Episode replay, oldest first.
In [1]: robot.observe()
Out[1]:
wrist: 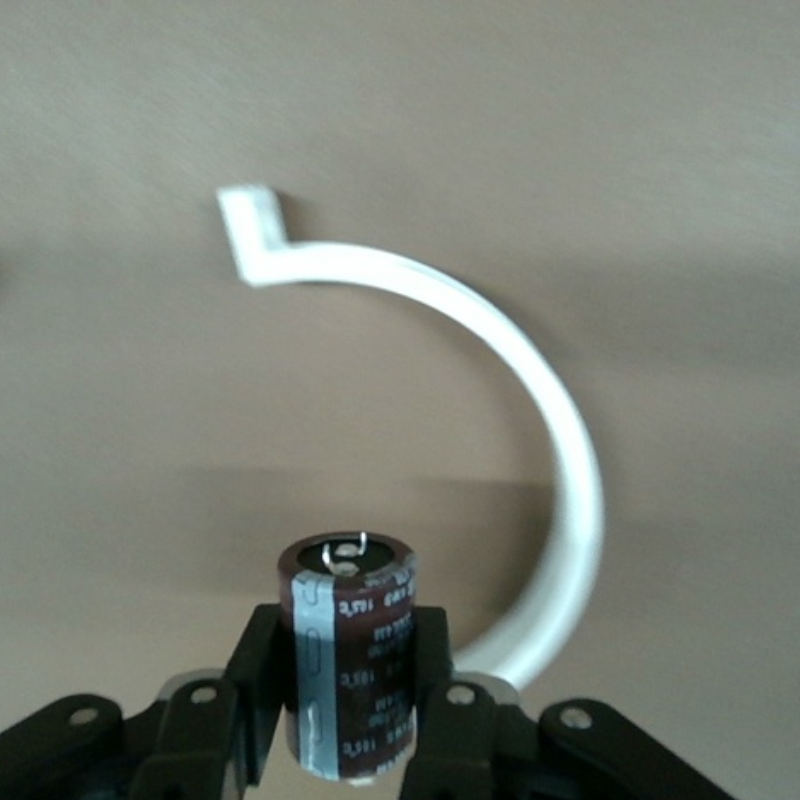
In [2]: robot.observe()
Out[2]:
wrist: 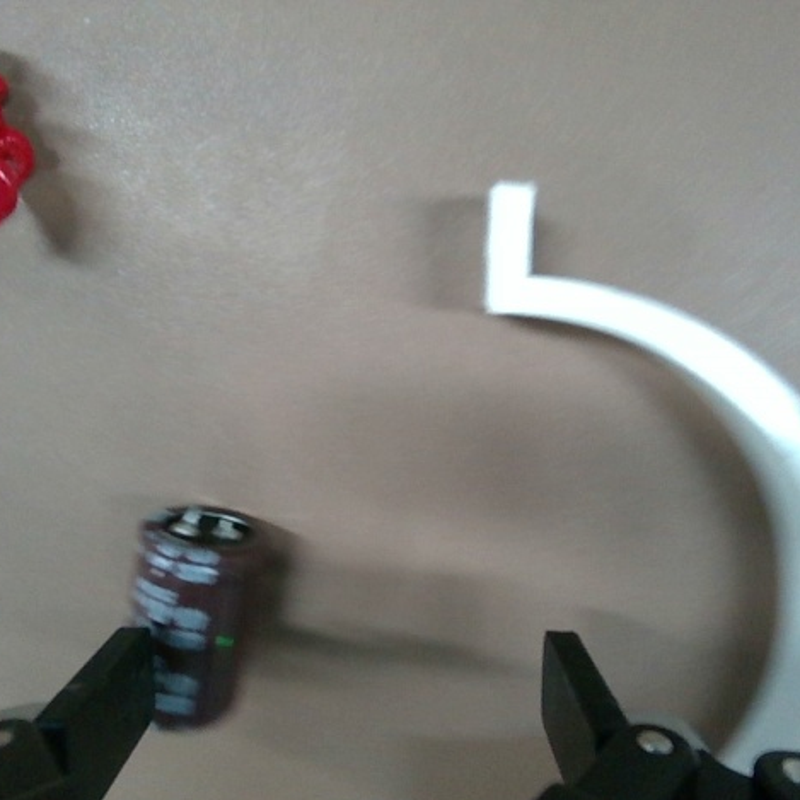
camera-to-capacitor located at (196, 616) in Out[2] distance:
14 centimeters
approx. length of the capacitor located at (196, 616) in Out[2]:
5 centimeters
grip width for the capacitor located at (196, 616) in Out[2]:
3 centimeters
